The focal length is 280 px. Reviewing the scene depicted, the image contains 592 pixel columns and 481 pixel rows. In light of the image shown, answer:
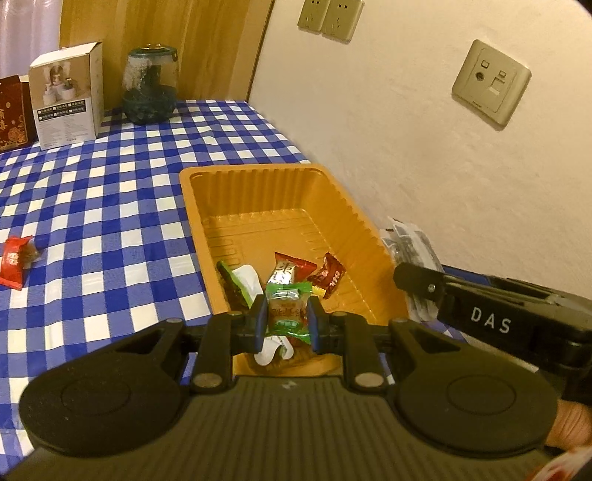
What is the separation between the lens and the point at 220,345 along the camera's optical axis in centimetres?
7.7

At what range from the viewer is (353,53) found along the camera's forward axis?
395 millimetres

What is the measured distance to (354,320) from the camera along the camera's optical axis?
96mm

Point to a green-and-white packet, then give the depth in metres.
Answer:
(244, 280), 0.279 metres

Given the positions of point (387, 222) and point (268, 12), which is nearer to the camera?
point (387, 222)

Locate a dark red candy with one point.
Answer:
[329, 276]

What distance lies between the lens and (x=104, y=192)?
1.151 ft

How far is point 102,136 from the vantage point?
0.448 m

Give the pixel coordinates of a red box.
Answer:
(13, 111)

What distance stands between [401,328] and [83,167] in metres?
0.510

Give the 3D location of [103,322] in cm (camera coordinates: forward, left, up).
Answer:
(22.7, 18.9, -9.1)

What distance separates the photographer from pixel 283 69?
1.856 feet

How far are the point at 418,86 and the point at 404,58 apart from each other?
5.1cm

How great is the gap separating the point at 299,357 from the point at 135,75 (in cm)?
55.7

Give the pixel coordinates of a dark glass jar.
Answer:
[150, 89]

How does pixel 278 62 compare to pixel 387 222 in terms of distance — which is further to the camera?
pixel 278 62

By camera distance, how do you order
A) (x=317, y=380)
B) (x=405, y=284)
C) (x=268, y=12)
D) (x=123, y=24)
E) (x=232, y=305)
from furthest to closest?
(x=268, y=12) > (x=123, y=24) > (x=232, y=305) > (x=405, y=284) > (x=317, y=380)

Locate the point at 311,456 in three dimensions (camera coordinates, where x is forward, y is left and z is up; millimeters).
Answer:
(38, -4, -41)

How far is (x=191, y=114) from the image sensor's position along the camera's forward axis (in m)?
0.585

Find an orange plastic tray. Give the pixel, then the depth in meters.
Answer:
[281, 185], 0.395 meters

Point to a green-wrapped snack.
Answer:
[287, 307]

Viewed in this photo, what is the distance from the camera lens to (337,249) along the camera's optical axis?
378mm

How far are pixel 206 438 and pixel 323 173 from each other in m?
0.390
